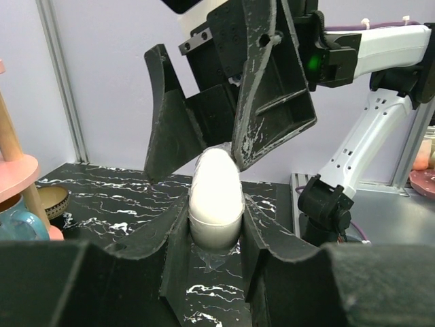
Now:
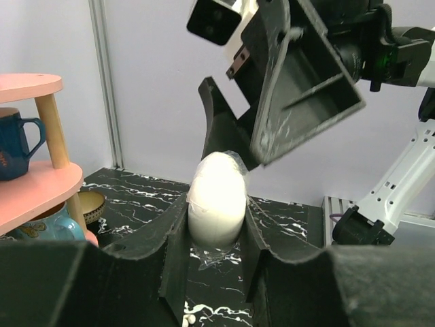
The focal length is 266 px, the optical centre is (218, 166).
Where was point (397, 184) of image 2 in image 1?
[353, 151]
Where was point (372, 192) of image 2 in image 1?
[332, 160]
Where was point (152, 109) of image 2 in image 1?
[113, 98]
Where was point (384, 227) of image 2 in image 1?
[344, 191]
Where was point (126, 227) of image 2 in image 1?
[94, 219]
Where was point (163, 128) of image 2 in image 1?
[126, 117]
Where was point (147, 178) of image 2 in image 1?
[113, 169]
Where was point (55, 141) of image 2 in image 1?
[3, 132]
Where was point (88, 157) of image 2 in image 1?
[48, 152]
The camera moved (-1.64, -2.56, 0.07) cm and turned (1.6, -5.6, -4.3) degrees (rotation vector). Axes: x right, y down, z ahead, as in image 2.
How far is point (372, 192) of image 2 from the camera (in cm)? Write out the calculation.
Same point in image 1: (332, 160)
Lens distortion: small
With the camera's turn undone = (332, 160) rotated by (-1.6, 5.6, 4.3) degrees = (364, 177)
Shift in y = 177 - 192 = -15 px
Pixels from centre = 177 - 166 = 11 px
Depth = (focal length * move down - pixels from centre * move ahead) / shift = (266 * (-2.56) - 11 * 0.07) / (-15) = (-680.96 - 0.77) / (-15) = -681.73 / (-15) = 45.4 cm
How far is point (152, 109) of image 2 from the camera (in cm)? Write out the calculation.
Same point in image 1: (113, 98)
Lens distortion: small
With the camera's turn undone = (113, 98) rotated by (-1.6, 5.6, 4.3) degrees = (147, 101)
Shift in y = 101 - 109 = -8 px, too small to triangulate
Depth ~ 86.5 cm
